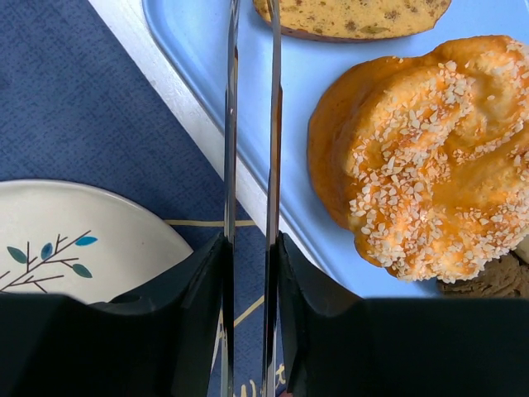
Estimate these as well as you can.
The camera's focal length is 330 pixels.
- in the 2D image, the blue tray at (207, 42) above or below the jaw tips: above
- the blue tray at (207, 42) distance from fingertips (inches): 4.8
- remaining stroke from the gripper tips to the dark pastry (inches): 0.2
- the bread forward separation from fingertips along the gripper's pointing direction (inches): 4.5
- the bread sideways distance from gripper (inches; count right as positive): 2.2
